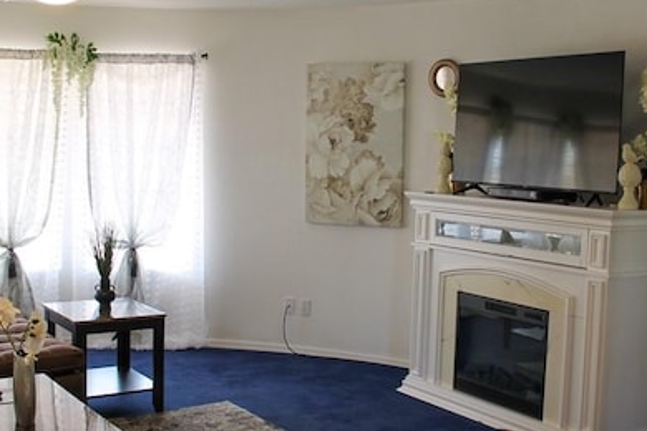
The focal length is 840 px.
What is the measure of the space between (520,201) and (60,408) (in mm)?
2447

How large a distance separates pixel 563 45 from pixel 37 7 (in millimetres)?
3555

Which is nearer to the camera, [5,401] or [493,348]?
[5,401]

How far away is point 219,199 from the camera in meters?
6.16

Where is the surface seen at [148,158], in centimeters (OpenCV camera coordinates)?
(-125, -41, 601)

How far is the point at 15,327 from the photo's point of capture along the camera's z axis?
4646 mm

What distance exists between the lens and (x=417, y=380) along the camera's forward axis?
5.03 m

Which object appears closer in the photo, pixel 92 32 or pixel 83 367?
pixel 83 367

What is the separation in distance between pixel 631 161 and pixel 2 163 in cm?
405

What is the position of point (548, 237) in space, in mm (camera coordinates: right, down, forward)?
(1146, 114, 4264)

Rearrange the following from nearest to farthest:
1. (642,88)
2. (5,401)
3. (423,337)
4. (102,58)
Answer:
(5,401) → (642,88) → (423,337) → (102,58)

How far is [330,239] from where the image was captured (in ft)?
19.4

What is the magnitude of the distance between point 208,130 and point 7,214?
149 centimetres

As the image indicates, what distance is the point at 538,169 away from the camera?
4415 millimetres

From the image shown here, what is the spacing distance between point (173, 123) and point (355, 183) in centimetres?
140

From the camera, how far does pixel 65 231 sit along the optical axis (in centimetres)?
600

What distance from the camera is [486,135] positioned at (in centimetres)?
472

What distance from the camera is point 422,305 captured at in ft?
16.4

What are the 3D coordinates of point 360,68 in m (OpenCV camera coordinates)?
(0.25, -1.00, 5.68)

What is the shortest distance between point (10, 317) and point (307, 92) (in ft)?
10.5

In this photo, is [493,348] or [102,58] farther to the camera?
[102,58]

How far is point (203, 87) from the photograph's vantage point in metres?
6.08

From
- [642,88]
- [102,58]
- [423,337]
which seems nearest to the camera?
[642,88]
